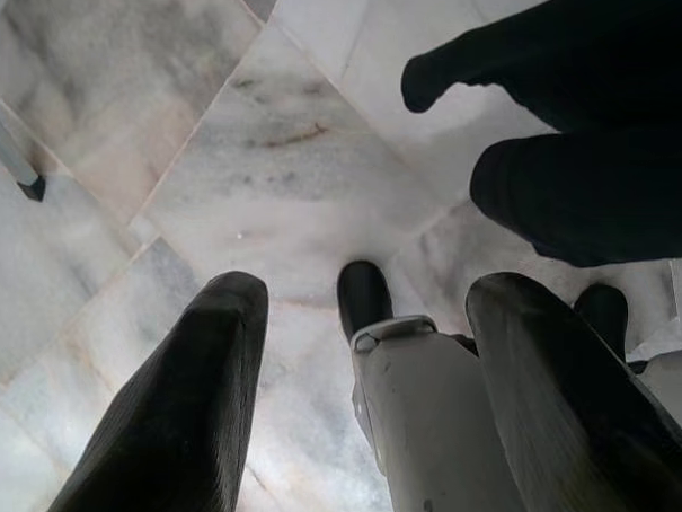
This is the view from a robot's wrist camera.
Does the spot at pixel (88, 232) sit beyond the 20 inches mark from the camera? Reply YES or NO.
YES
I need the actual distance from the spot at pixel (189, 95) to the spot at pixel (88, 232), not the on-screen one. Report lengths in inches. A rough figure will do. Number only.
10
Checking: how far is the spot at pixel (26, 112) from my camera right now in inches? A rough figure will do. Number only.
25
From the camera's point of view, is the spot at pixel (11, 204) more than 50 inches away? Reply YES or NO.
NO
Is it the spot at pixel (189, 95) or the spot at pixel (557, 310) that's closer to the camera?
spot at pixel (557, 310)
The spot at pixel (143, 25) — depth in inches? A rough figure will do. Number only.
25
What's the depth of the spot at pixel (249, 146) in this frame in inches? A rough figure will do. Number only.
25
